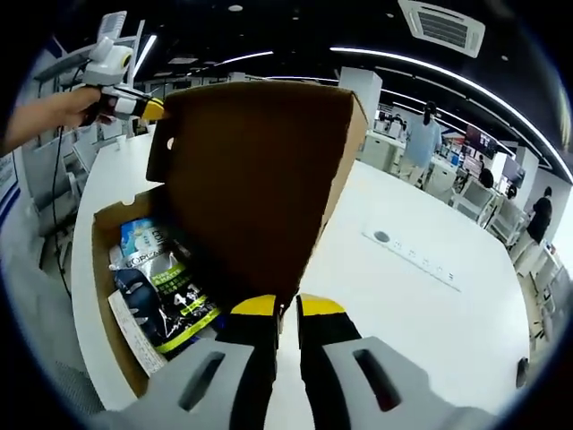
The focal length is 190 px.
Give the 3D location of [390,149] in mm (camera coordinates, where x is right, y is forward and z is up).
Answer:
(1672, 2615, 1018)

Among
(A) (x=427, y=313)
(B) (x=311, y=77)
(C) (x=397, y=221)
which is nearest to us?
(A) (x=427, y=313)

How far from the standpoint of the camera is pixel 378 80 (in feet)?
13.275

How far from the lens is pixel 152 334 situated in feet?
0.347

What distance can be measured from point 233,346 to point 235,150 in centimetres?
16.2

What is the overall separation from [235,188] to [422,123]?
2622mm

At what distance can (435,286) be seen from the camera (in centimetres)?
27.6

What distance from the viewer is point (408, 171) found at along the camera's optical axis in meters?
2.178

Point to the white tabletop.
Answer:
(422, 313)

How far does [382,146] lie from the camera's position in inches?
101.46

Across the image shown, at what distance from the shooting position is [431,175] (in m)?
2.124

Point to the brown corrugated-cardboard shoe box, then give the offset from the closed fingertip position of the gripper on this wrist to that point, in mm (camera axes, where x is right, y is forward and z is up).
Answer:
(260, 170), offset (-35, 29, 90)

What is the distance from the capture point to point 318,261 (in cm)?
31.7

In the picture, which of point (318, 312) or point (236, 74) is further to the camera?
point (236, 74)

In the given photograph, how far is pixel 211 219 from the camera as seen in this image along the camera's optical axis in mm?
210

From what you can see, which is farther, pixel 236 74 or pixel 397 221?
pixel 236 74

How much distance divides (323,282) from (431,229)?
42.7 cm

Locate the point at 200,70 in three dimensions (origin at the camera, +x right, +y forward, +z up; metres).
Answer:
(-3.094, 4.744, 5.013)

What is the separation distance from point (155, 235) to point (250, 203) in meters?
0.202
